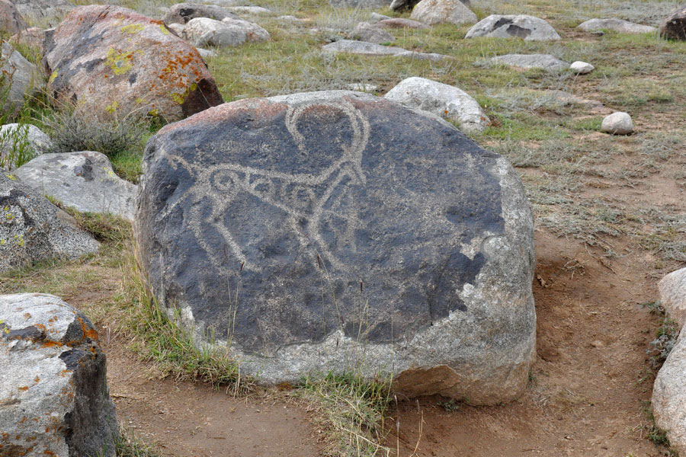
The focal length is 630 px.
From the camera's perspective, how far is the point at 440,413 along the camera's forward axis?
9.80ft

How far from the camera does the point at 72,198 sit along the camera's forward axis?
191 inches

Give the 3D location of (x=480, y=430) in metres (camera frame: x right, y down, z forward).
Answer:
(0.64, 0.94, 2.92)

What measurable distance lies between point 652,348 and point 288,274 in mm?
2040

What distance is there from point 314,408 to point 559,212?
9.40 feet

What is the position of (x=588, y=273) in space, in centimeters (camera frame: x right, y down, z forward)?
(159, 29, 407)

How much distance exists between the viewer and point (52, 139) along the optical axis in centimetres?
570

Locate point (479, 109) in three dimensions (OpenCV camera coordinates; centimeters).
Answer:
(152, -132, 696)

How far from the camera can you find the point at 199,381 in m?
2.83

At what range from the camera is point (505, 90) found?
8.27 meters

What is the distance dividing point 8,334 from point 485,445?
2.00m

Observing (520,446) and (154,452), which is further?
(520,446)

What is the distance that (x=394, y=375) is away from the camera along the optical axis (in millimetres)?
2850

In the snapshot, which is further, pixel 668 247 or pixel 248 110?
pixel 668 247

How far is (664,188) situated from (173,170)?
421cm

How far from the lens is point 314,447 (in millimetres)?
2479

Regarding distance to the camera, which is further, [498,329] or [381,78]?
[381,78]

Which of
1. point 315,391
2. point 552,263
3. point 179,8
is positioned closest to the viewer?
point 315,391

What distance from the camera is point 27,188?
4129mm

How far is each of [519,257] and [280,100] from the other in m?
1.52

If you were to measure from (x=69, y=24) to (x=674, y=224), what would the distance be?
6.70 meters

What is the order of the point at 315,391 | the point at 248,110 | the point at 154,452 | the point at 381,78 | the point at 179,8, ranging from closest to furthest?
the point at 154,452 < the point at 315,391 < the point at 248,110 < the point at 381,78 < the point at 179,8

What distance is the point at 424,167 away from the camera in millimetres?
3250
